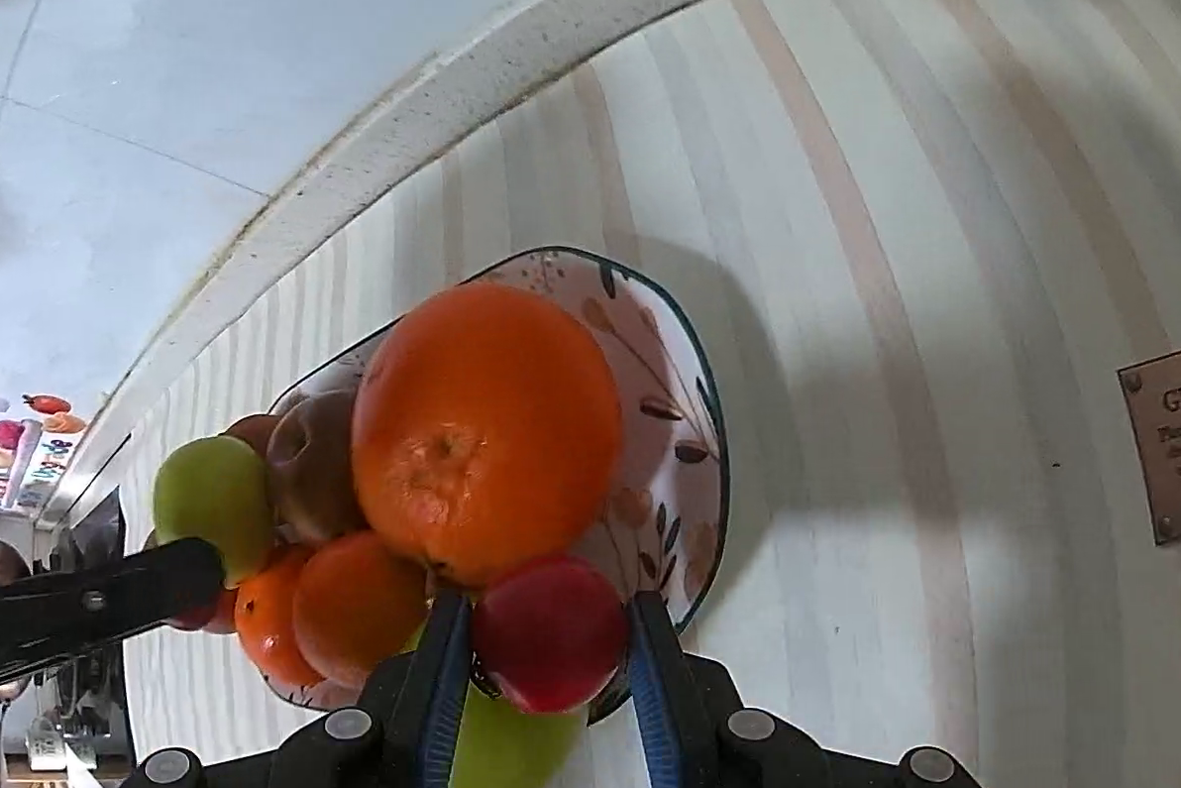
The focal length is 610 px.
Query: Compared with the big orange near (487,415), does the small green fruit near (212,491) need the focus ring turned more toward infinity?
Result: Yes.
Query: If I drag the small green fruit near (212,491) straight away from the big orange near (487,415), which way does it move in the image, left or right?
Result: Left.
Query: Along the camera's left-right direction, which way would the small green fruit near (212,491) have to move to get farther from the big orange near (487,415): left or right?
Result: Left.
